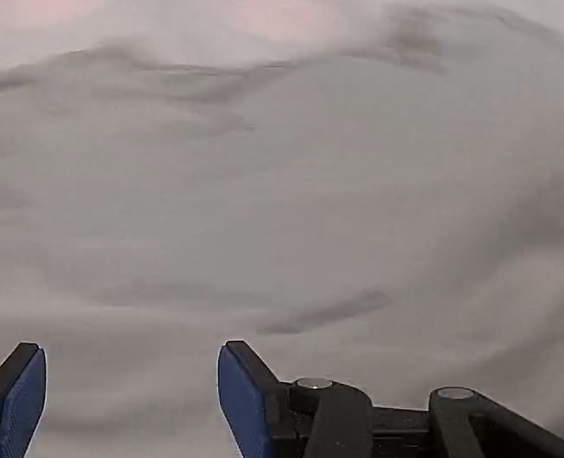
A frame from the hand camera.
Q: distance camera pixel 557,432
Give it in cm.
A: 29.3
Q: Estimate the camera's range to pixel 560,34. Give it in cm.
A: 53.4
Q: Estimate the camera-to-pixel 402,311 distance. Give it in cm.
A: 32.3
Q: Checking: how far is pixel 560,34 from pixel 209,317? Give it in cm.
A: 43.5
